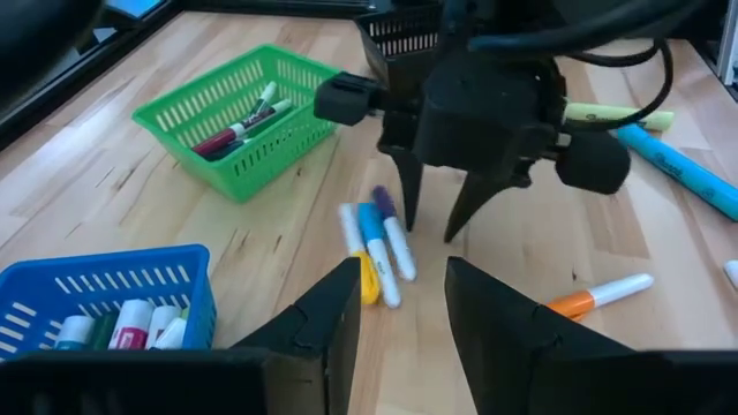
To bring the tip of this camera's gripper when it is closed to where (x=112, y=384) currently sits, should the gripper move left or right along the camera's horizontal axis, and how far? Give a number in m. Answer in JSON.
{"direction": "left", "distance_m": 0.035}

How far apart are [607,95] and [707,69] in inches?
5.70

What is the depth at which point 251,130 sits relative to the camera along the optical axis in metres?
0.345

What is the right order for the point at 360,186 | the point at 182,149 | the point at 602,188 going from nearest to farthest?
the point at 602,188, the point at 182,149, the point at 360,186

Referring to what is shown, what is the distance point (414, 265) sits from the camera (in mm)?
262

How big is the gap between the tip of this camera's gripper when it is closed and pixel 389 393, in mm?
134

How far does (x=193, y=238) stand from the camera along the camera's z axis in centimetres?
28.9

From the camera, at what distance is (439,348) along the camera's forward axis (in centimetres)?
22.9

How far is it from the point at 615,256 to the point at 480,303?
243 mm

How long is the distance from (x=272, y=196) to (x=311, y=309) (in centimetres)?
25.7

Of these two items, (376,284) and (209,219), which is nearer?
(376,284)

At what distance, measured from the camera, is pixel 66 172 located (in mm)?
342

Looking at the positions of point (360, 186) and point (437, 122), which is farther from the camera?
point (360, 186)

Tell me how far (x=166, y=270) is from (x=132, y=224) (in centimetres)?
11.2

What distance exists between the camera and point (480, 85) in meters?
0.166

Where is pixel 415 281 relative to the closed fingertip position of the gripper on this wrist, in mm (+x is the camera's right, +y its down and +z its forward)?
(20, 30, 150)

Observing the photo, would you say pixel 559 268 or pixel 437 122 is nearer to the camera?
pixel 437 122

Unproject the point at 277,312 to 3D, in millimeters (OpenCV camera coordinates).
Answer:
(-62, 67, 247)

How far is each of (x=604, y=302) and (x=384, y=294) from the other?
0.467 feet

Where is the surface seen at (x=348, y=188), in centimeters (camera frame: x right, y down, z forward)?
(-1.9, -1.9, 31.9)

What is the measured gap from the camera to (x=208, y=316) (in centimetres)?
21.8

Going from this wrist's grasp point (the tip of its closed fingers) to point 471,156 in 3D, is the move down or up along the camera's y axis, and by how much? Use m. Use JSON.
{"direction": "up", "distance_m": 0.043}

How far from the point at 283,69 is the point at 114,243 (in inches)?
8.76

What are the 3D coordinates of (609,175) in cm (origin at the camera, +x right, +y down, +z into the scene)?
(13.1, -2.0, 20.5)

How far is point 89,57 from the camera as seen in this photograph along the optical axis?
0.458 m

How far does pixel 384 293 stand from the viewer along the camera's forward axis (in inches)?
9.74

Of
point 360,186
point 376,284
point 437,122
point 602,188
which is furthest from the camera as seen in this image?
point 360,186
